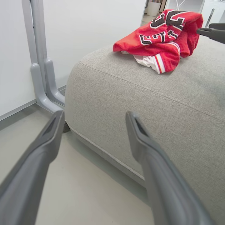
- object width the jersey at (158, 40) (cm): 16.1
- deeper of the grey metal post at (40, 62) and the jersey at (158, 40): grey metal post
